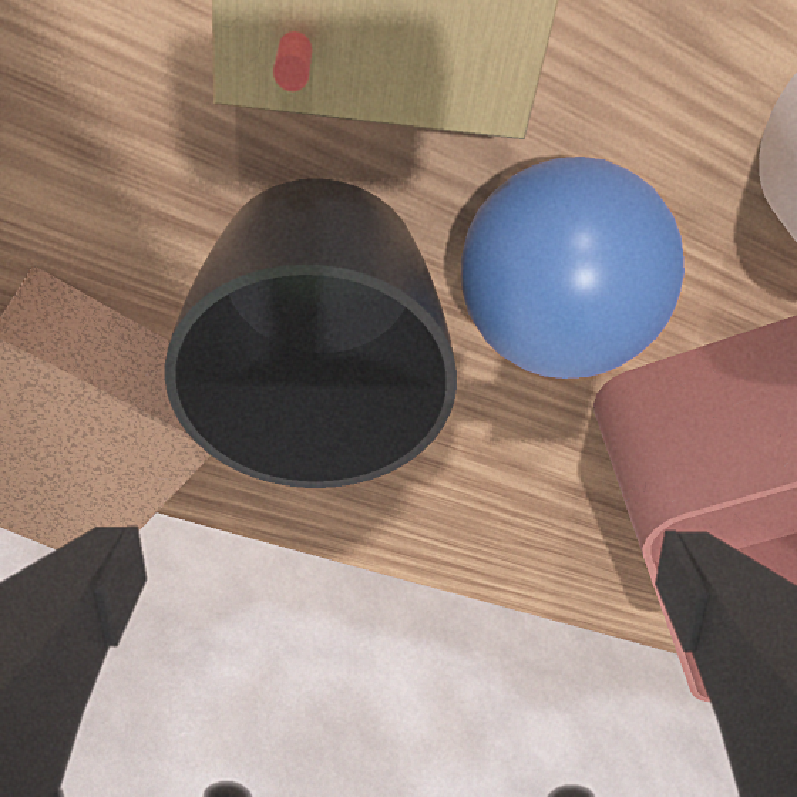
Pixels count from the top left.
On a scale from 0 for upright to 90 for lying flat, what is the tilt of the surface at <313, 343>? 90°
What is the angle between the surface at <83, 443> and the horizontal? 0°
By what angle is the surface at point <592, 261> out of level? 36°
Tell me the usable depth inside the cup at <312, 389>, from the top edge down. 5 centimeters
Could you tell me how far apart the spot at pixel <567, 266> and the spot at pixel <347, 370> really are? 9 centimeters
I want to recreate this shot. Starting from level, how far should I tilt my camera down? 49°
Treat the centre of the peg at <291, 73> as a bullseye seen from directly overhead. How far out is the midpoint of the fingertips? 6 centimeters
